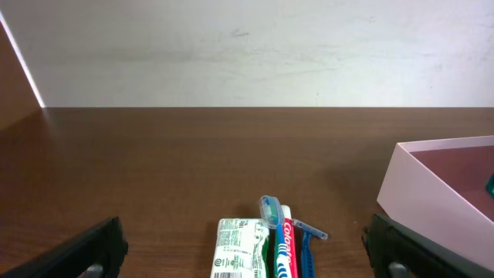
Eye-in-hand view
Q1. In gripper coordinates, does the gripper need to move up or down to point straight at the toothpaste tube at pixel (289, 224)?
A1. Down

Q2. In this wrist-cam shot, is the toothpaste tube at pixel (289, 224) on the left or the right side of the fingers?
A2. Right

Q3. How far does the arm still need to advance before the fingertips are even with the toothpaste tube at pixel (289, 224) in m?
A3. About 0.140 meters

